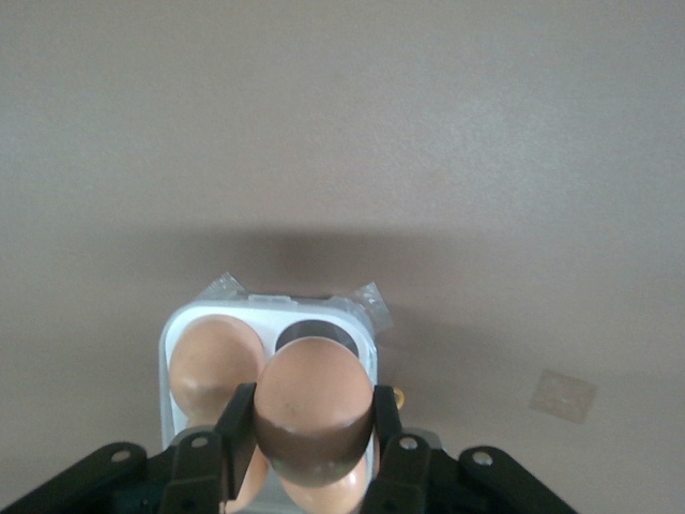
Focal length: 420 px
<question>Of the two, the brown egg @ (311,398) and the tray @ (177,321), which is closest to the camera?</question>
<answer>the brown egg</answer>
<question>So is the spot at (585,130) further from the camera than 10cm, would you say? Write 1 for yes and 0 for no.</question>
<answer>1</answer>
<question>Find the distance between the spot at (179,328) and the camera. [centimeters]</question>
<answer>19.1cm</answer>
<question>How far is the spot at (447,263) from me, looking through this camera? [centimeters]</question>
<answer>21.2cm</answer>
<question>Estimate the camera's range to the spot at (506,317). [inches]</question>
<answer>8.4in</answer>
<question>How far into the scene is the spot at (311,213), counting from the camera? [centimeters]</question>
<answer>21.5cm</answer>
